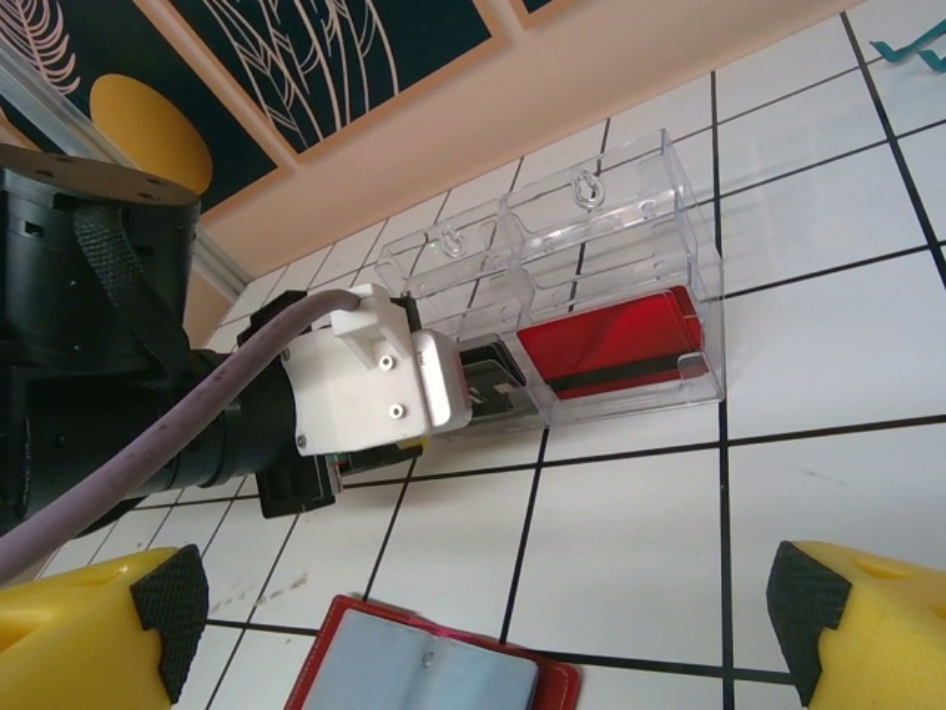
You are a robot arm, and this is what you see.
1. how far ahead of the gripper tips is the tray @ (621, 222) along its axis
37.1 centimeters
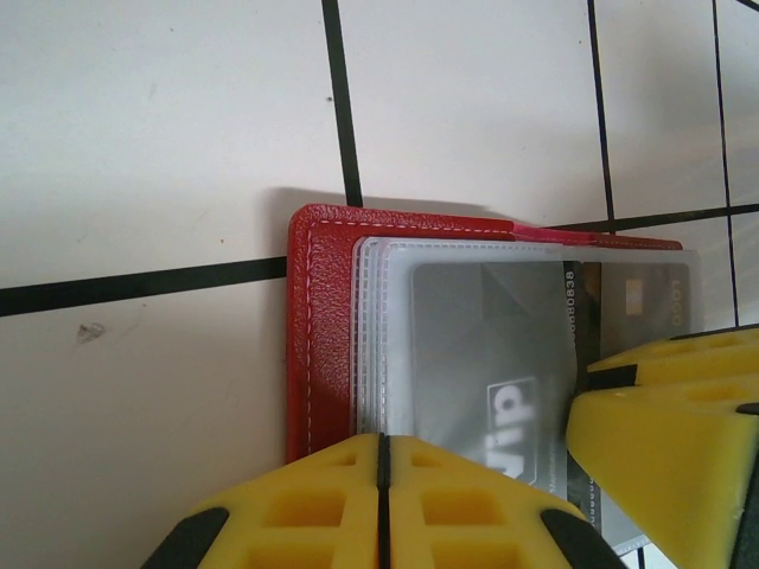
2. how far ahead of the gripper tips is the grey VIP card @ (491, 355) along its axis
2.0 centimeters
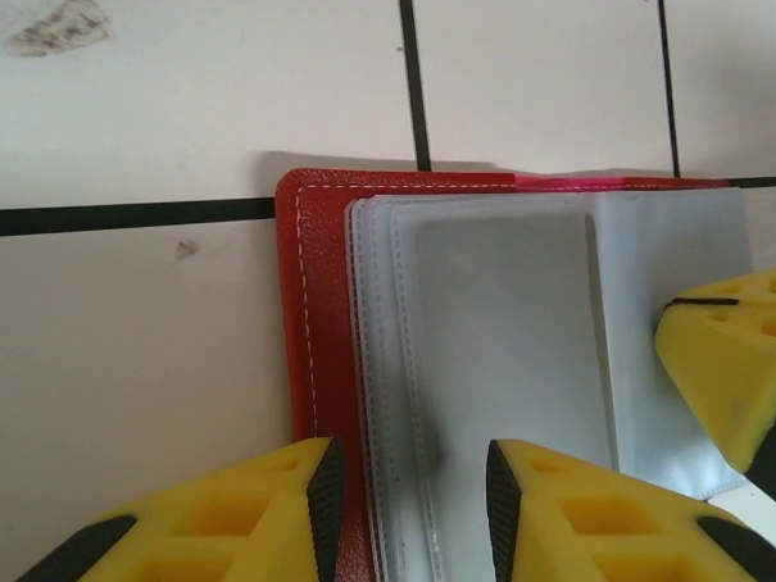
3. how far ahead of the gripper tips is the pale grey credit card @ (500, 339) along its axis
2.4 centimeters
